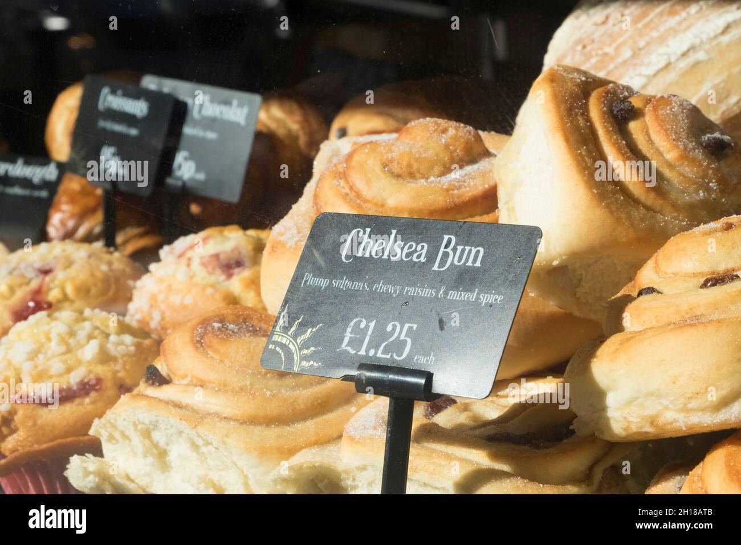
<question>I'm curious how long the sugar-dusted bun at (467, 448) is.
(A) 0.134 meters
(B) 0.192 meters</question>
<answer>(A)</answer>
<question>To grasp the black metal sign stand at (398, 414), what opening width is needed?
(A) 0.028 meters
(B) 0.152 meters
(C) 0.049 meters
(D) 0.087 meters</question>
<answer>(A)</answer>
